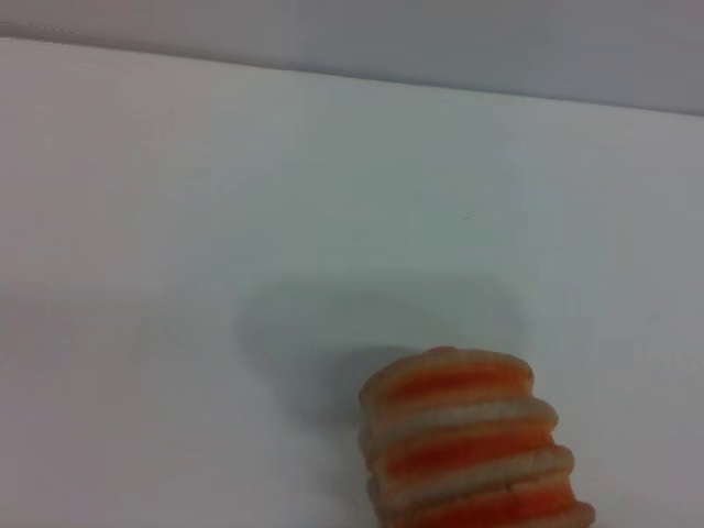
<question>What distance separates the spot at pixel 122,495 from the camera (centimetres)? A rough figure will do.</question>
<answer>21 centimeters.</answer>
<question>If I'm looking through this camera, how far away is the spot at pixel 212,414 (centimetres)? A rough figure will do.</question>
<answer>23 centimeters.</answer>
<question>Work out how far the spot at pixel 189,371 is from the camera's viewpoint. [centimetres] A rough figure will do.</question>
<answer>23 centimeters.</answer>
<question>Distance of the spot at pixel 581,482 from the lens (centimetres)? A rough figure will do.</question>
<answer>22 centimeters.</answer>
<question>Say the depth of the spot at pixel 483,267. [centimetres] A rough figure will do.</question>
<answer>26 centimeters.</answer>
